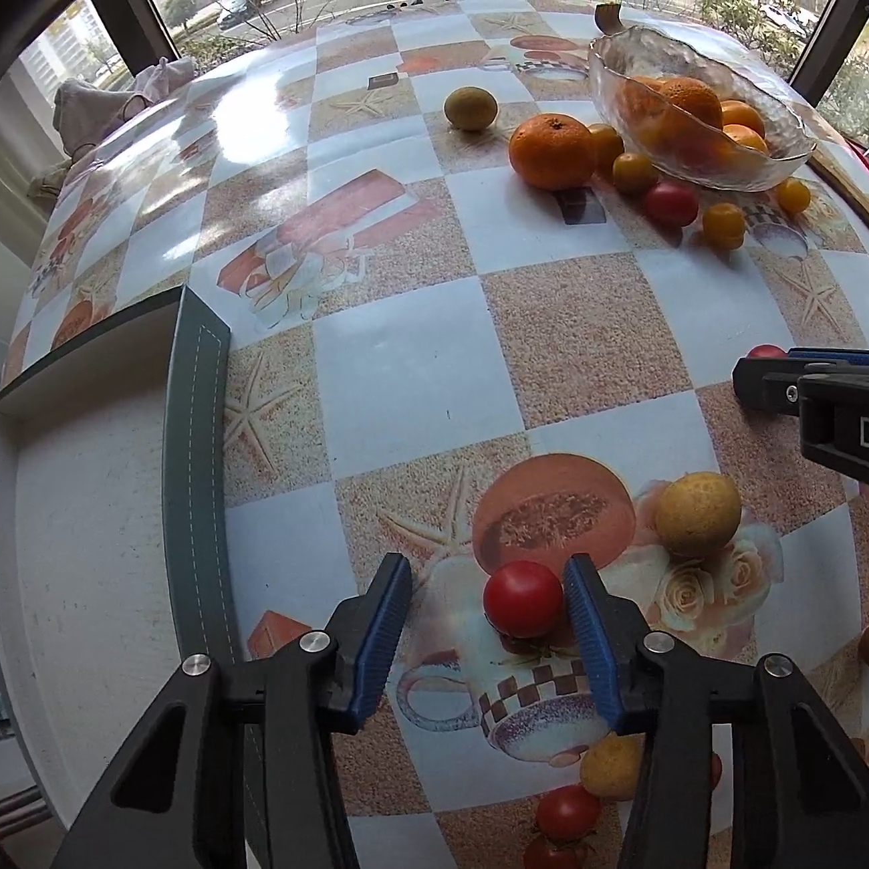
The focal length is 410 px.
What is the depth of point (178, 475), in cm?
10.2
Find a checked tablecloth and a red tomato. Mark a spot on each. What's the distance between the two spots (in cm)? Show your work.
Checked tablecloth: pixel (410, 361), depth ≈ 13.9 cm
Red tomato: pixel (522, 597), depth ≈ 10.8 cm
Difference in the image plane ≈ 8.0 cm
Depth difference = 13.9 − 10.8 = 3.1 cm
Distance = √(difference in the image plane² + depth difference²) = √(8.0² + 3.1²) = 8.6 cm
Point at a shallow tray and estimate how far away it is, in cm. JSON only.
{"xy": [200, 468], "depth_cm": 11.5}
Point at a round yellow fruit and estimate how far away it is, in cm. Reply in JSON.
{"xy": [698, 513], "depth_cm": 10.8}
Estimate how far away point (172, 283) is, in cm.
15.0
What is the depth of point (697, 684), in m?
0.062
